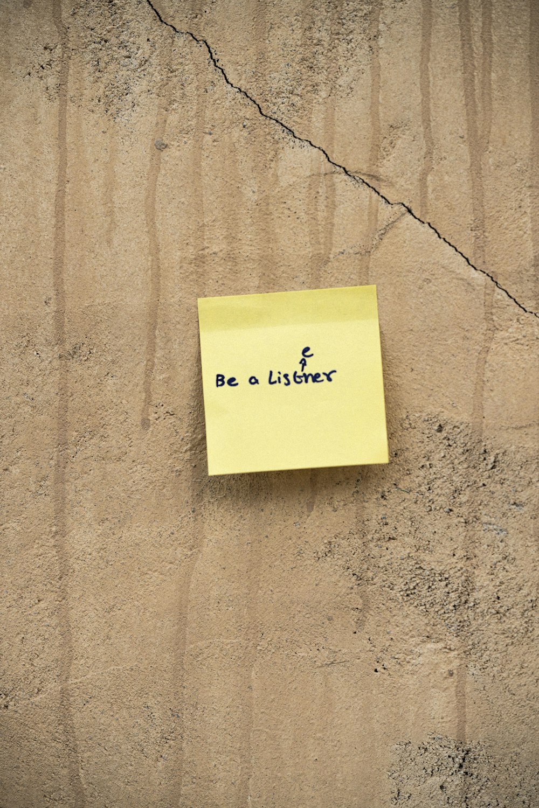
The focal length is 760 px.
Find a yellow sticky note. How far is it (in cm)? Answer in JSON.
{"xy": [291, 380], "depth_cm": 32.8}
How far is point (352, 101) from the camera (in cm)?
33.2
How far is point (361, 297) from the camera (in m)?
0.328
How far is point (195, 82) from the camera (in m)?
0.339
